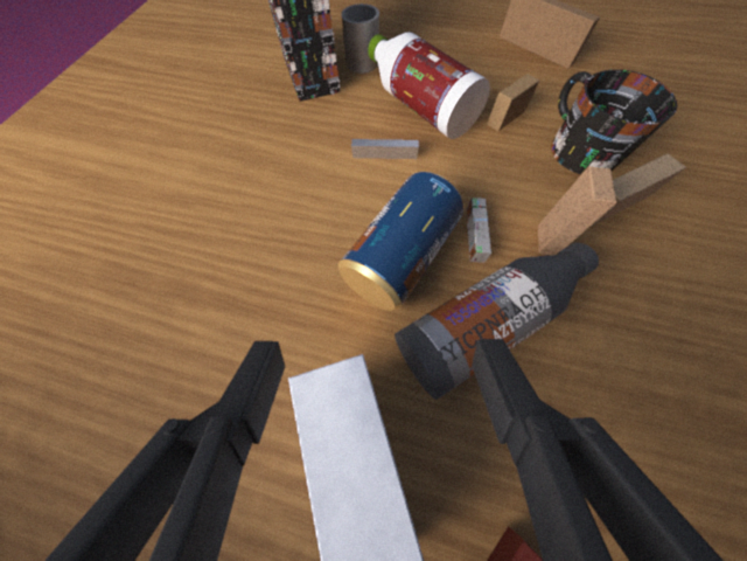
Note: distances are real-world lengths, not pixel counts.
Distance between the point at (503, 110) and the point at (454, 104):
3.1 inches
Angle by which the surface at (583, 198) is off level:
90°
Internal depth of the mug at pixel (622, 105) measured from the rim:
2.5 inches
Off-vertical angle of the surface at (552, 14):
0°
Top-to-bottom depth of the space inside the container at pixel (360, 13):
2.2 inches
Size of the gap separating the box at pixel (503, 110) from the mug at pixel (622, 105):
1.1 inches
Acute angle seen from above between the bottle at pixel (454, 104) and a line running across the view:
52°
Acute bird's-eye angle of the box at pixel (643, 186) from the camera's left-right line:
27°
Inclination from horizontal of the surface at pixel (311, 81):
90°
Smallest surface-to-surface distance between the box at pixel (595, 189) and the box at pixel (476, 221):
2.2 inches
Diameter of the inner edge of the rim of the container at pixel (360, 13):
1.7 inches
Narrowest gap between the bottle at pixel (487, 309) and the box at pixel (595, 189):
0.2 inches
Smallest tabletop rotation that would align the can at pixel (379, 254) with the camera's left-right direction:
56°
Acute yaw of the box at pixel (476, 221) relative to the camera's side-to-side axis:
85°
